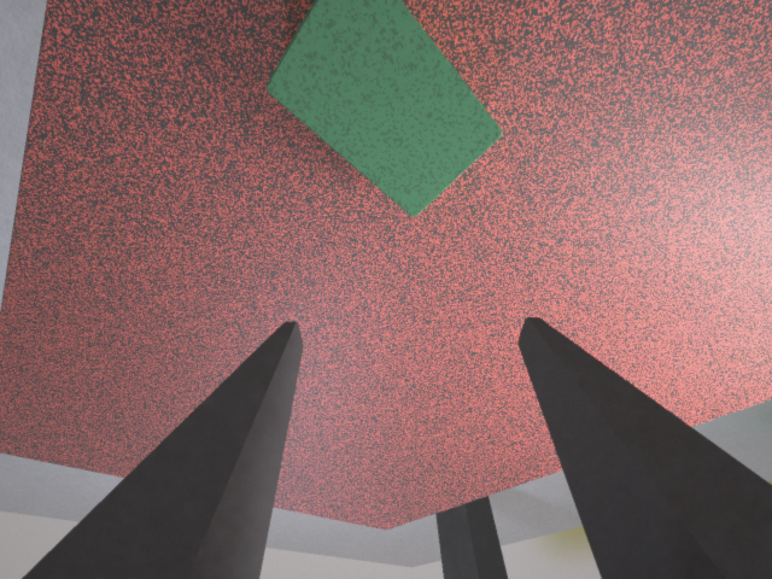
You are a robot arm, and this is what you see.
Q: What's the left-right separation from the fingertips to the sponge? A rough figure will do. Say it as you would aloud.
A: left by nine millimetres
Q: How far is pixel [521, 75] laterally from where the fingertips are? A rough figure will do. Say it as you would aloud.
A: right by seventy millimetres
Q: Relative to the gripper, how far over to the left or right is pixel [744, 170]? A rough figure will do. Say it as you would aloud.
A: right by two hundred forty-three millimetres
Q: Does the hand's line of travel pass pixel [401, 250] at a distance of 20 millimetres or less? Return a boolean.
A: false
